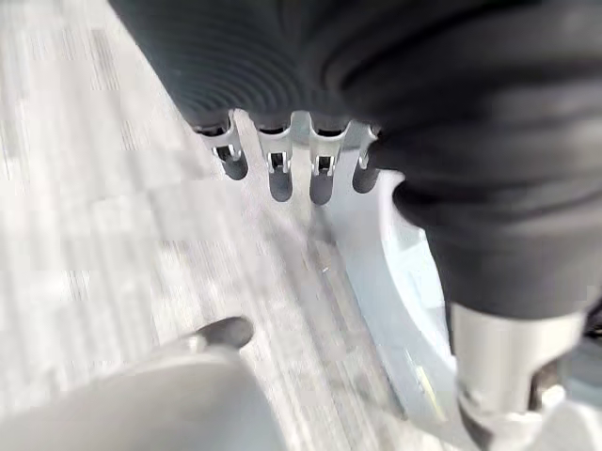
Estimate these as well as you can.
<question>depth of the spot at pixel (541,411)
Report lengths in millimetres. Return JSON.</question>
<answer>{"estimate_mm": 91}</answer>
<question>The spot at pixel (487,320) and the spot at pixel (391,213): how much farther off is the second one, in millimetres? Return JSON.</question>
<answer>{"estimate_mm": 389}</answer>
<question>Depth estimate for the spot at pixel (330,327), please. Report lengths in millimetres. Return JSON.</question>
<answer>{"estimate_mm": 576}</answer>
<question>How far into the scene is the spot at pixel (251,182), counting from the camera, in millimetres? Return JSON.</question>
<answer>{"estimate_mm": 609}</answer>
